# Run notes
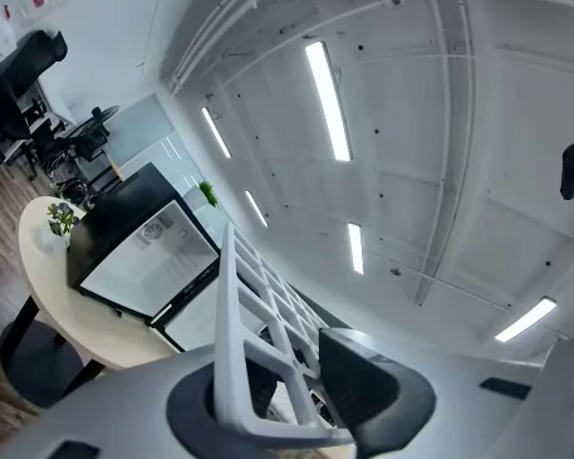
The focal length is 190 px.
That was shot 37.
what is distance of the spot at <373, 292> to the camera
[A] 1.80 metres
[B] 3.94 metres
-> [B]
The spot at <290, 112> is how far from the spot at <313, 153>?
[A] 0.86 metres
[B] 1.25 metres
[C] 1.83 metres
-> [A]
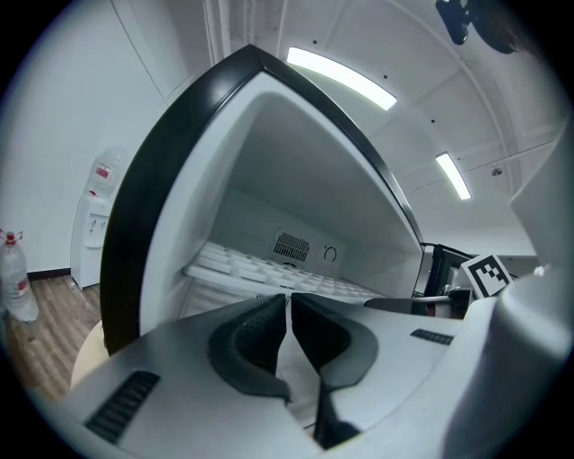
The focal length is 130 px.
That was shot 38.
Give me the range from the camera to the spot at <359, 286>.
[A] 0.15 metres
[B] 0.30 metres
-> [B]
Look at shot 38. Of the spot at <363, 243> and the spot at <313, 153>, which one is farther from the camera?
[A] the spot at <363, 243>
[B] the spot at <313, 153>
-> [A]
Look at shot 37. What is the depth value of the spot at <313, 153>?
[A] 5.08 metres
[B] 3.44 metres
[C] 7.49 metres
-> [B]
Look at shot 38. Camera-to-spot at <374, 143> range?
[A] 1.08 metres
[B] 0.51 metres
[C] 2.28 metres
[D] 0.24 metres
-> [C]
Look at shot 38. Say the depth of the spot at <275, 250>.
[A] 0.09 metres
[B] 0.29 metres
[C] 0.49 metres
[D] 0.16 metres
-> [B]
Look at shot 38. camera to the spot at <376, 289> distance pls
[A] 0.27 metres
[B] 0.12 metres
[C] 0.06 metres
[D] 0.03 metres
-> [A]
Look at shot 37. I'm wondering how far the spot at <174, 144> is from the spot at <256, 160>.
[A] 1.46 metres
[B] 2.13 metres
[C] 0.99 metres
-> [B]
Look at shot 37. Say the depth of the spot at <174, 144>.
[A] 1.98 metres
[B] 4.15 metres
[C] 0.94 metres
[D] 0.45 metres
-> [B]
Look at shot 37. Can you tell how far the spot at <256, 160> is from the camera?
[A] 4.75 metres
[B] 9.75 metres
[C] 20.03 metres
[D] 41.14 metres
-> [A]
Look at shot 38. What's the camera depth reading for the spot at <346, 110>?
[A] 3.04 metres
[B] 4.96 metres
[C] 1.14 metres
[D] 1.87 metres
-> [D]
